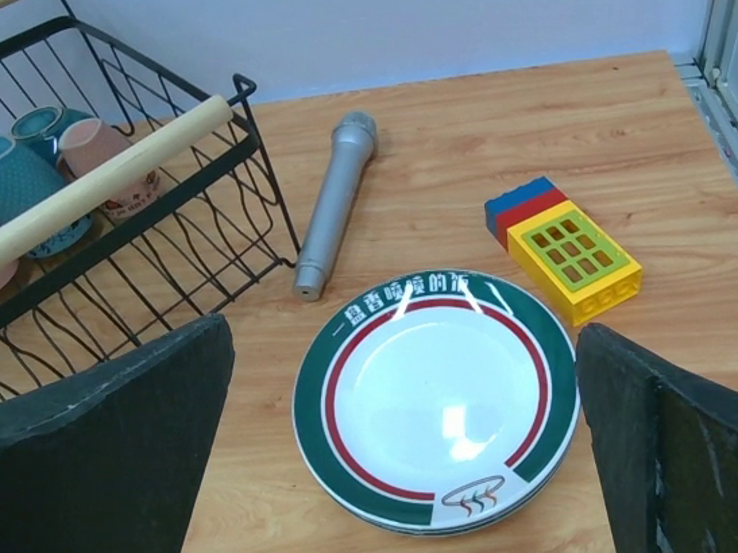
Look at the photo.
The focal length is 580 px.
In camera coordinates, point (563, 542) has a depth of 34.9 cm.
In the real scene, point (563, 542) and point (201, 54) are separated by 67.2 cm, point to point.
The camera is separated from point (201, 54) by 73.6 cm.
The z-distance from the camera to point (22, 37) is 67.3 cm.
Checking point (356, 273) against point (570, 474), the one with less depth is point (570, 474).
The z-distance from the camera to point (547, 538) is 35.3 cm.
